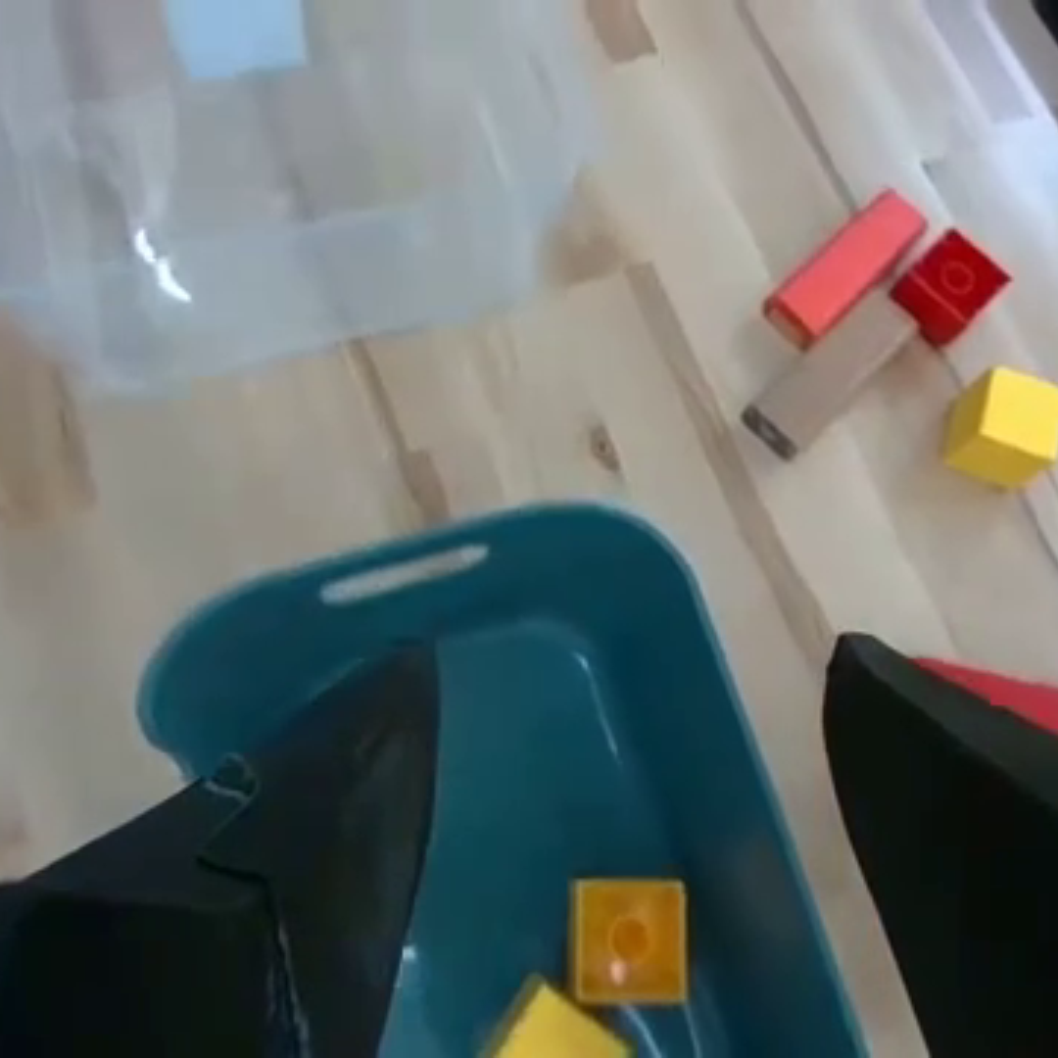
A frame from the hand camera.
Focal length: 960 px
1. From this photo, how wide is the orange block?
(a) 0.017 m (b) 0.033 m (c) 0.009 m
(b)
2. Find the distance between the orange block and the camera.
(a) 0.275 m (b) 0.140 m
(a)
